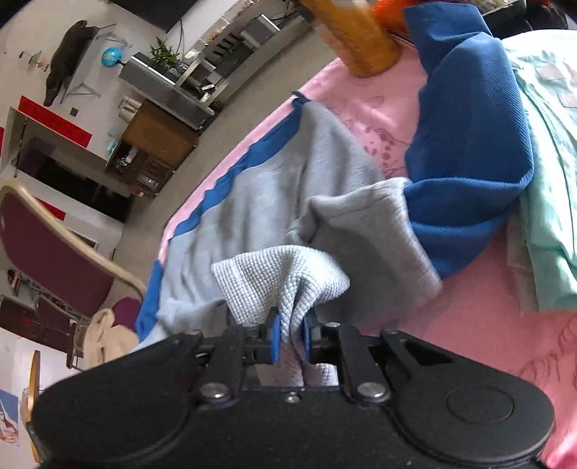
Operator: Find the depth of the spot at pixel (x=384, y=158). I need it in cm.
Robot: Somewhere near 25.0 cm.
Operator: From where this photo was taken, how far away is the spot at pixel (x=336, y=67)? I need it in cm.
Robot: It's about 37.5 cm away.
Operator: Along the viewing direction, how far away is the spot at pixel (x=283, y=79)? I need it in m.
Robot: About 1.473 m.
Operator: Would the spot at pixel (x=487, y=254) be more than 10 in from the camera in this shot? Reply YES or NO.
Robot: NO
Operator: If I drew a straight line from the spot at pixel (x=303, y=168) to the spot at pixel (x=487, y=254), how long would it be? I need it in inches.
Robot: Looks like 8.6 in.
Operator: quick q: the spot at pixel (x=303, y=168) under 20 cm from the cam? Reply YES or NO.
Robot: NO
